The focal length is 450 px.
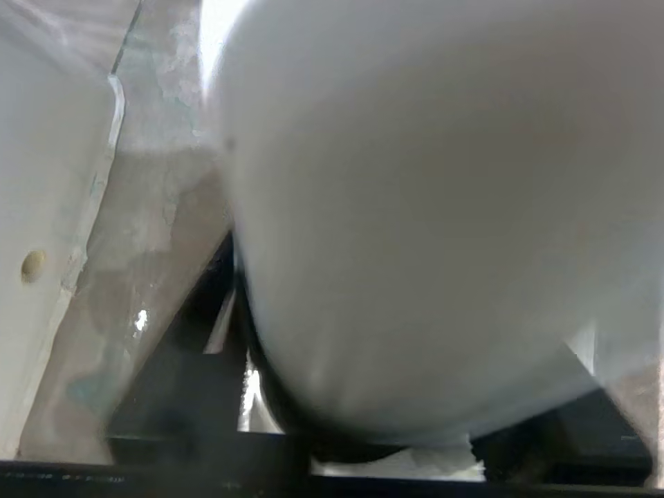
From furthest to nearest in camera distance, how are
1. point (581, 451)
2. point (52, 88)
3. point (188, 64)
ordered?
1. point (188, 64)
2. point (52, 88)
3. point (581, 451)

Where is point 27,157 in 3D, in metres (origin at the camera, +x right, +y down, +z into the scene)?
(-0.151, -0.045, 0.209)

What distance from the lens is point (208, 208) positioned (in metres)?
0.274

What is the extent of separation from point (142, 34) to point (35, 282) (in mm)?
183

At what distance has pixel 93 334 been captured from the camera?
0.825 ft

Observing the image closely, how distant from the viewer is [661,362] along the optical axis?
0.225 meters

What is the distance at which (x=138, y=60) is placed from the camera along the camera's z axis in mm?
293

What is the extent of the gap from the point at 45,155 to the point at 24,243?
47mm

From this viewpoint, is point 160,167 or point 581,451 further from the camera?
point 160,167

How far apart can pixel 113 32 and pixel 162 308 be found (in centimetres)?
19.4

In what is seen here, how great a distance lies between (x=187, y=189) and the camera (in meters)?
0.276

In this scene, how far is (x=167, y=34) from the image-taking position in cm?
29.9

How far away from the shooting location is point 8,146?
0.646 feet

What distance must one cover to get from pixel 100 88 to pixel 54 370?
17.2 cm

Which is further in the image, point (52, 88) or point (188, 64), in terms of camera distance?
point (188, 64)

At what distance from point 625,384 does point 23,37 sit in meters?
0.347

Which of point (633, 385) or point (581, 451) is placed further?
point (633, 385)

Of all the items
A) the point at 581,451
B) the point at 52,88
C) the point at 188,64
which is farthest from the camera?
the point at 188,64

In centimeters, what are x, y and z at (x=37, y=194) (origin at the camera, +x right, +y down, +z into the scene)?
(-15.2, -2.8, 22.0)

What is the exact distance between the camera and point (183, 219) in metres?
0.271

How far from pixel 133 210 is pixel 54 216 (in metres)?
0.046

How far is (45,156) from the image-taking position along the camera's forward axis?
22.2cm

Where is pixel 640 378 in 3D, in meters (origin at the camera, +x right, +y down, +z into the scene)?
(0.157, 0.066, 0.230)
